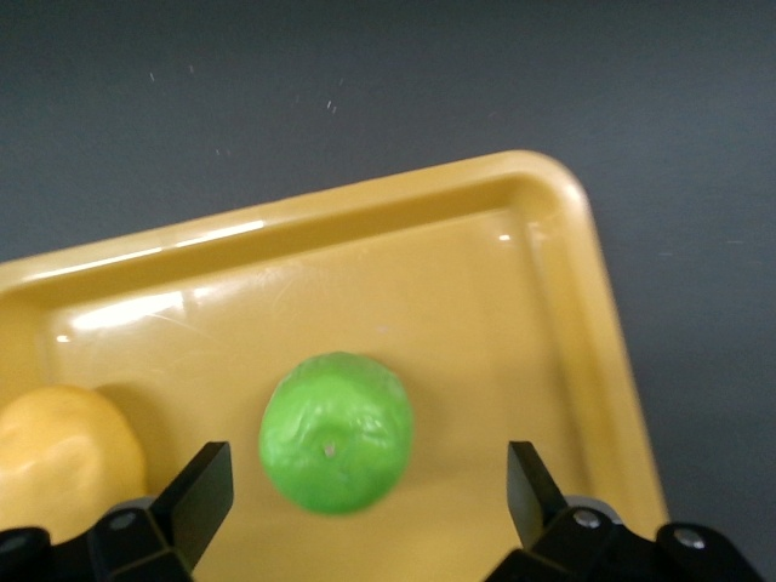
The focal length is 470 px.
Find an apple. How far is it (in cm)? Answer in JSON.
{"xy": [335, 435], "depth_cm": 18.5}
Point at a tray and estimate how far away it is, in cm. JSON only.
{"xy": [458, 273], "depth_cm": 26.9}
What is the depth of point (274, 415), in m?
0.195
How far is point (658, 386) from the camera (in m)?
0.271
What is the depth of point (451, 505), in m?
0.261
